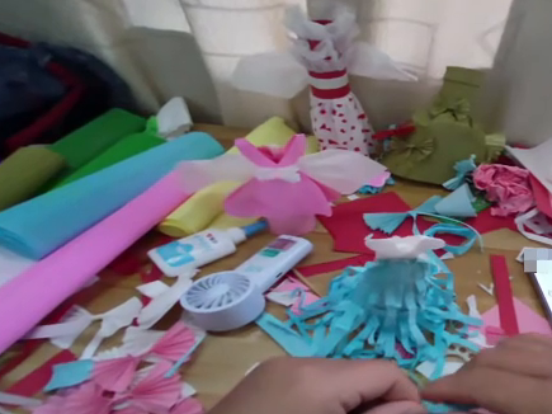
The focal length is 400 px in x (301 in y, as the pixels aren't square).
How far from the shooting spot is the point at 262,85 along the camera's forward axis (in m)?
0.506

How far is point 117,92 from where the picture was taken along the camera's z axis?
0.644 meters

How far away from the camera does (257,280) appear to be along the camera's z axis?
1.148 ft

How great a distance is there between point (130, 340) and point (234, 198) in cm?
17.2

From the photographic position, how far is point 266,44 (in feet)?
1.628

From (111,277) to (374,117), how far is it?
1.321 feet

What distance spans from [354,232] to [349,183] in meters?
0.072

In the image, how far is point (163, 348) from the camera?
13.07 inches

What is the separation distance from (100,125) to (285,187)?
0.315 metres

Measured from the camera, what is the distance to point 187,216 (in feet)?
1.444

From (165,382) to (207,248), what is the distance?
15.1 centimetres

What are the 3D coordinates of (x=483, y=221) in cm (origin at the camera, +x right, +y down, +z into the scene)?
(23.8, 2.2, 42.4)

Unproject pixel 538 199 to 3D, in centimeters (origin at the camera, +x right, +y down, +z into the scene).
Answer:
(29.3, -1.4, 39.4)

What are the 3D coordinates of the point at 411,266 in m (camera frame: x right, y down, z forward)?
(0.090, 0.055, 0.260)

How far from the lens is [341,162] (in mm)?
377

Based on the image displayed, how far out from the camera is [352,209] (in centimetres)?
45.8

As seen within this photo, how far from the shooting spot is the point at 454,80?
1.454ft

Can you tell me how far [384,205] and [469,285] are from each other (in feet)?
0.538
